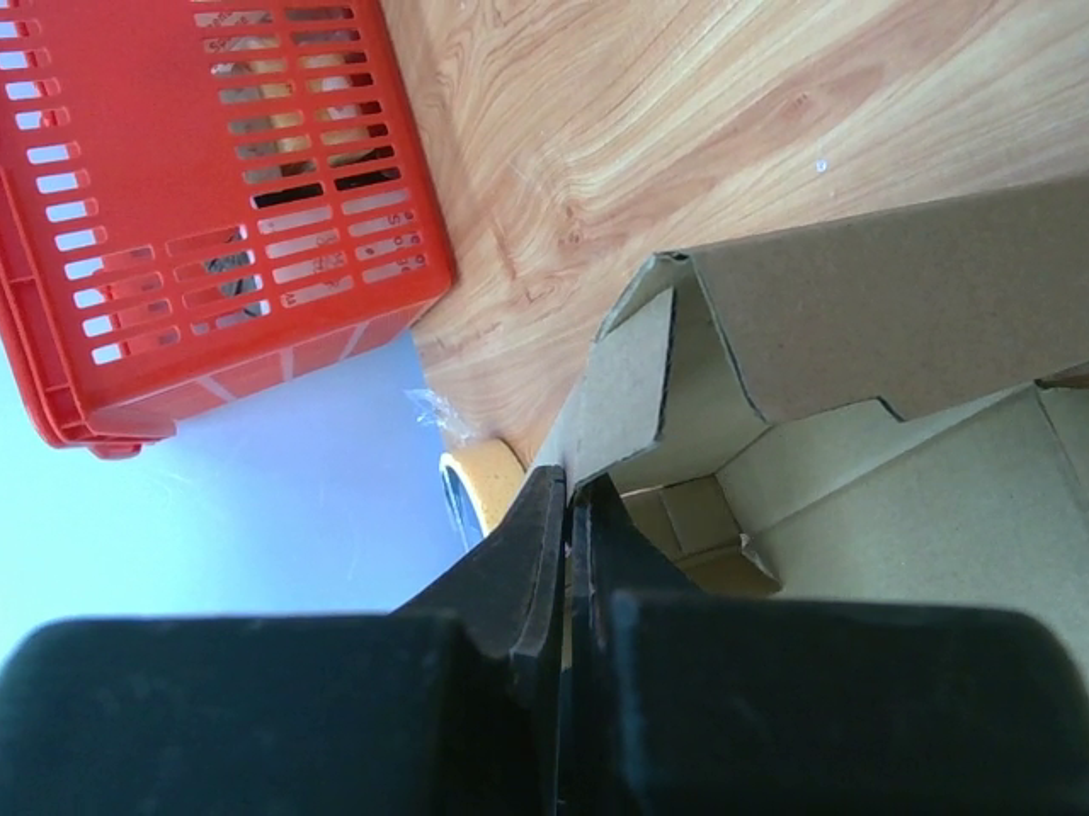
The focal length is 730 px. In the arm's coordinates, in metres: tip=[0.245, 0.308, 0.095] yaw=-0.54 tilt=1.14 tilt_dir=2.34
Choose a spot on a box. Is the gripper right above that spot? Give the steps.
Box: pixel (843, 458)
Where the gripper would land: (853, 388)
Error right in the image ~ 0.004 m
Error up in the image ~ -0.019 m
Image right, in the arm's axes = (cos(yaw), sin(yaw)) = (cos(-0.54), sin(-0.54)) = (0.858, -0.514)
Image up, in the arm's axes = (-sin(yaw), cos(yaw)) = (0.514, 0.858)
Move = error right * image right + error up * image up = 0.004 * (0.858, -0.514) + (-0.019) * (0.514, 0.858) = (-0.006, -0.018) m
Goal = tip + move = (0.245, 0.308) + (-0.006, -0.018) = (0.239, 0.290) m
Distance to move = sqrt((-0.006)**2 + (-0.018)**2) = 0.019 m
Lined up (within 0.02 m)? 0.019 < 0.02, so yes
